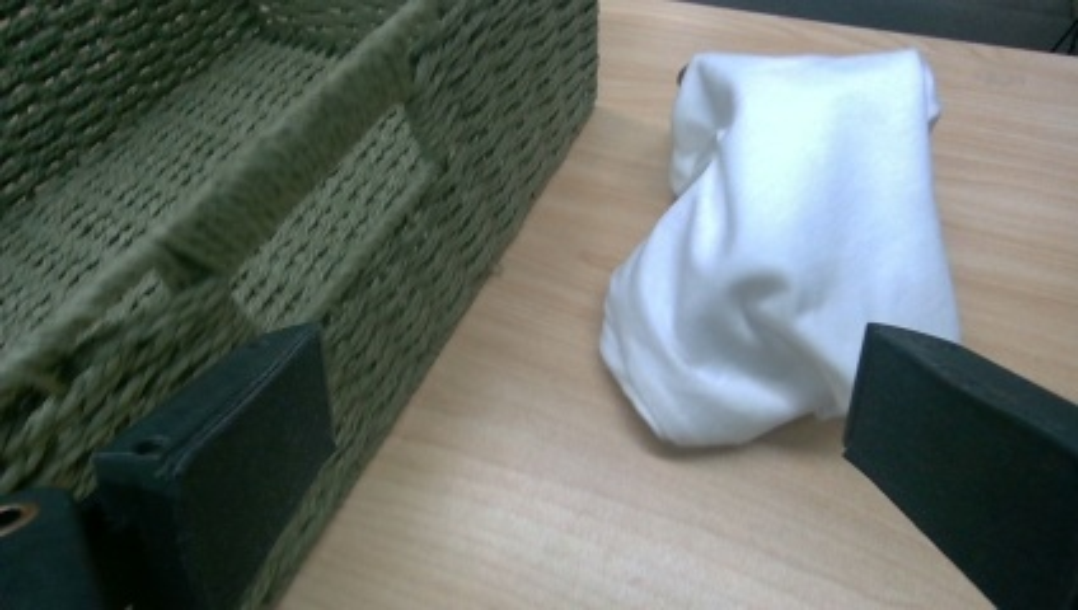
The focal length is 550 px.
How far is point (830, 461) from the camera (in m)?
0.196
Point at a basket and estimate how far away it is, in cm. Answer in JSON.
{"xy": [278, 158], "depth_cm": 13.0}
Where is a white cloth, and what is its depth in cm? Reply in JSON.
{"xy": [791, 252], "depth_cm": 17.0}
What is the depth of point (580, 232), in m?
0.265
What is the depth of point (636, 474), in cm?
19.8
